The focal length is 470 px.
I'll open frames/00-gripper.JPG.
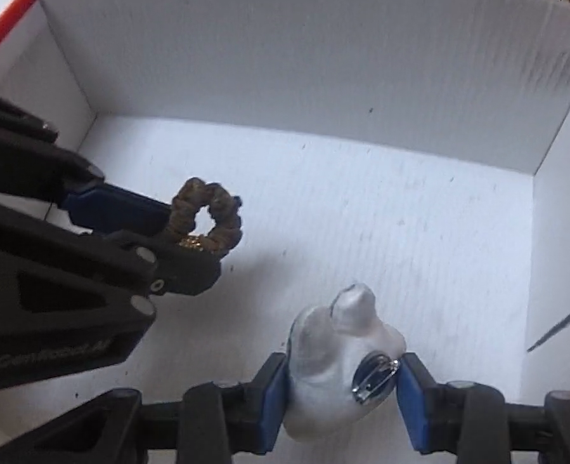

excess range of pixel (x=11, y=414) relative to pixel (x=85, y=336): 10.8 cm
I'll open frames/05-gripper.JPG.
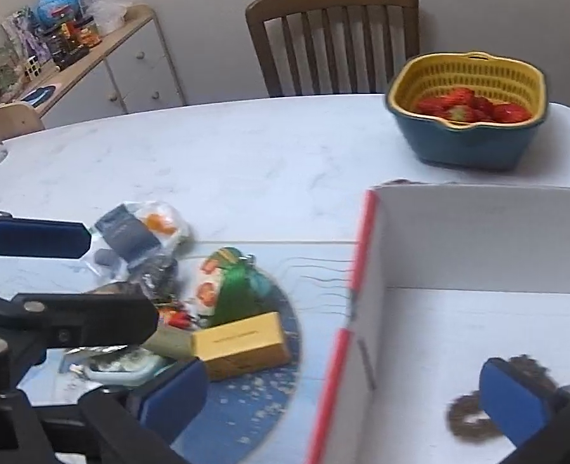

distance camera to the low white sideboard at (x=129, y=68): 122.8 cm
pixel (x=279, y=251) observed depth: 47.2 cm
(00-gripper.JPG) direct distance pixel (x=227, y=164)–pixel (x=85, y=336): 17.2 cm
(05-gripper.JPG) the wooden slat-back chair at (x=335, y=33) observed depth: 123.3 cm
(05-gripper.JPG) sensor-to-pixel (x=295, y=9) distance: 116.6 cm
